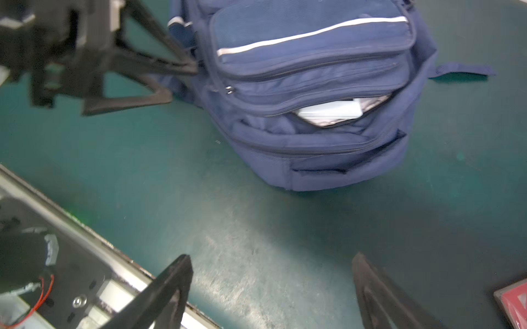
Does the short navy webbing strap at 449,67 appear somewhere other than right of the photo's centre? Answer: no
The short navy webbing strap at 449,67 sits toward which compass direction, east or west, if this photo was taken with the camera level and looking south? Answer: west
